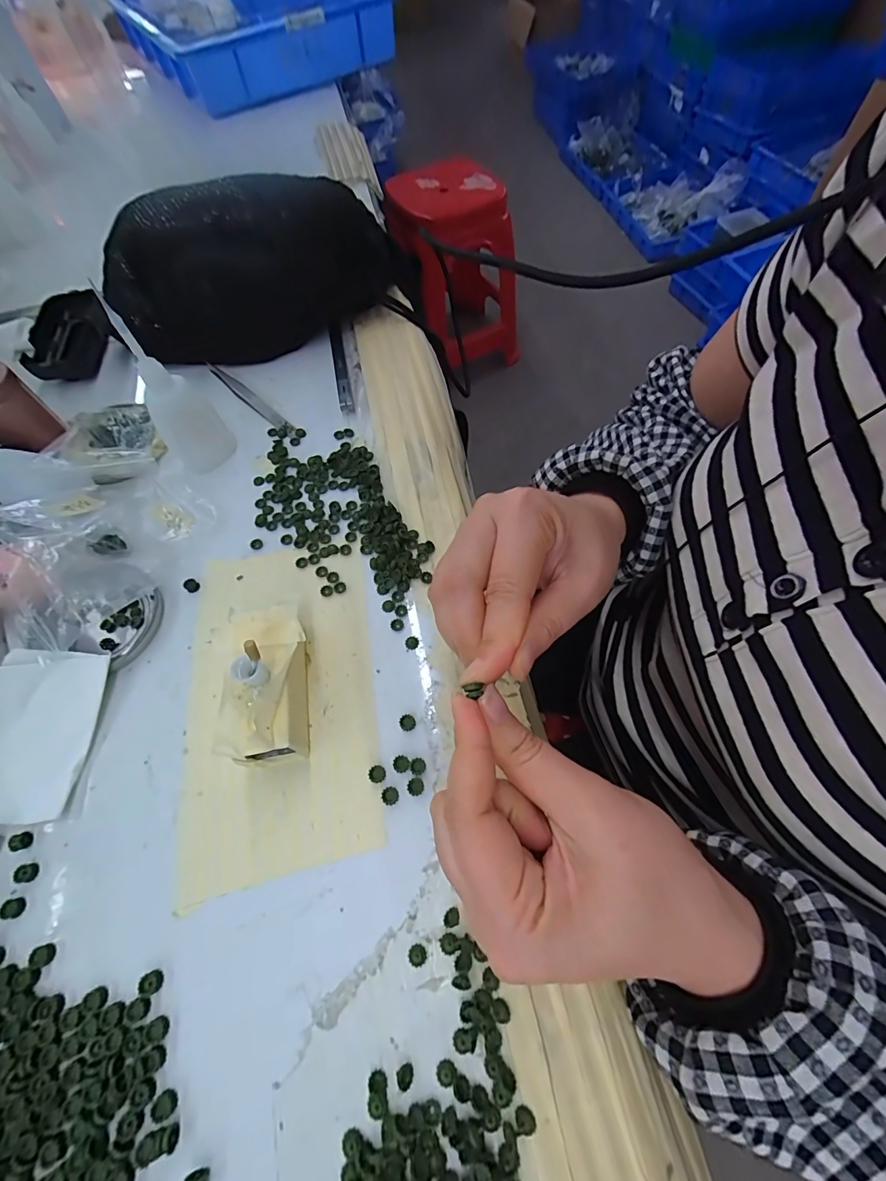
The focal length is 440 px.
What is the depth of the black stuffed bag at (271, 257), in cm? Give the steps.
Edge pixels: (104, 295), (400, 253)
True size across the view ≈ 25.7 cm
Apparent size = sqrt((400 - 104)^2 + (295 - 253)^2) = 299 px
Distance from the camera = focal length * true size / apparent size = 440 * 25.7 / 299 = 37.8 cm
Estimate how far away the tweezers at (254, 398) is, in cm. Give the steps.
Edge pixels: (212, 366), (291, 433)
True size across the view ≈ 8.9 cm
Apparent size = sqrt((291 - 212)^2 + (433 - 366)^2) = 104 px
Distance from the camera = focal length * true size / apparent size = 440 * 8.9 / 104 = 37.7 cm
